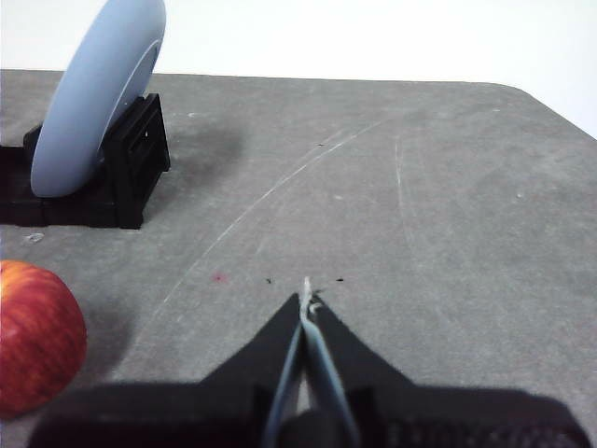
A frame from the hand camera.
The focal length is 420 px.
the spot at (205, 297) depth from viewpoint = 29.1 cm
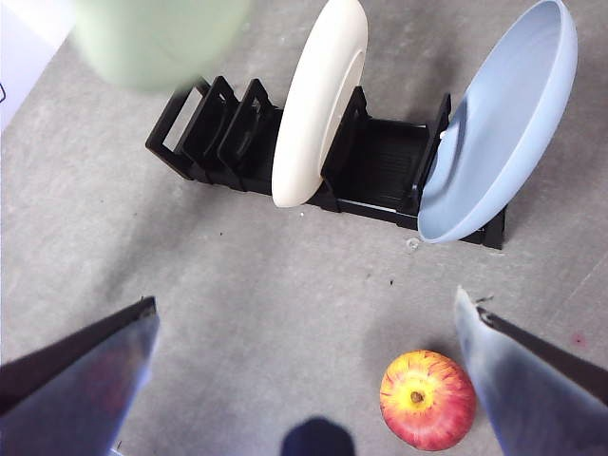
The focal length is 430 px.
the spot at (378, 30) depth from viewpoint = 56.3 cm
